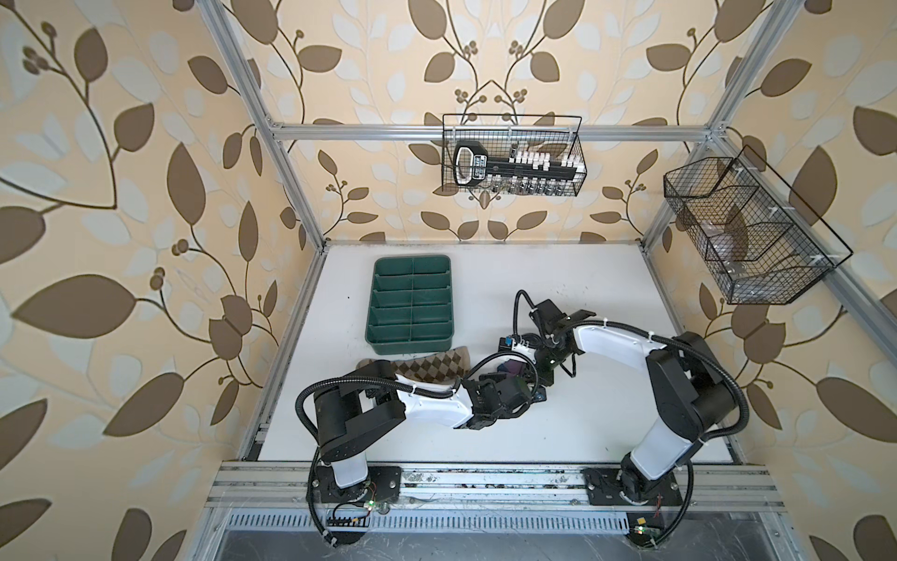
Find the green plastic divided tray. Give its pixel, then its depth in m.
(410, 310), 0.972 m
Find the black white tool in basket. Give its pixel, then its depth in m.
(533, 172), 0.842 m
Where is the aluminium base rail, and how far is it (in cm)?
(551, 499), 74.2 cm
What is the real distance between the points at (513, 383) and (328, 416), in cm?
34.2
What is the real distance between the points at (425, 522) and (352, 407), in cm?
40.7
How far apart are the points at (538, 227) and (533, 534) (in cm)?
87.7
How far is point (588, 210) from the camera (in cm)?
115.9
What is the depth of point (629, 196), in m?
1.112
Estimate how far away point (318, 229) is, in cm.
121.6
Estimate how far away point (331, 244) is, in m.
1.250
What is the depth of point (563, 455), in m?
0.800
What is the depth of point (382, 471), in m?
0.763
